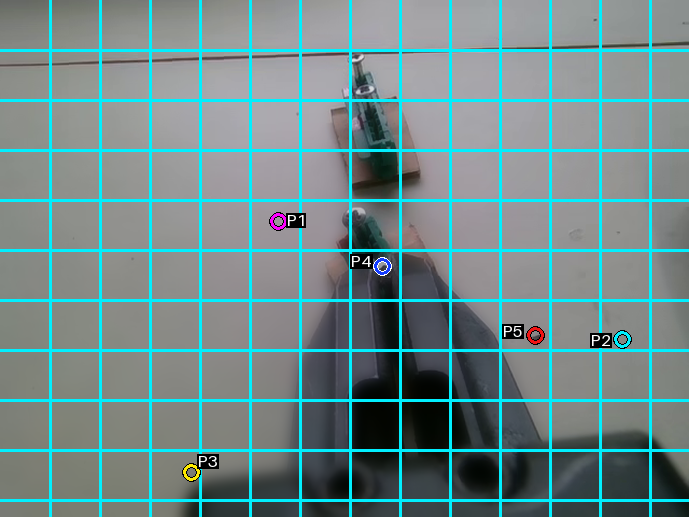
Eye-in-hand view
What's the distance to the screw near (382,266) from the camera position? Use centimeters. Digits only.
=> 9.9
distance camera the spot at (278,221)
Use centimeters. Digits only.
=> 14.9
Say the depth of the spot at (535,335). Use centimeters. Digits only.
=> 11.2
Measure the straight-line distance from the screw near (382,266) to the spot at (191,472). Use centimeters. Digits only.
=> 6.9
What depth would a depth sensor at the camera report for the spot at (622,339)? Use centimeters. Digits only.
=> 10.8
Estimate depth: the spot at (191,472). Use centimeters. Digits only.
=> 10.4
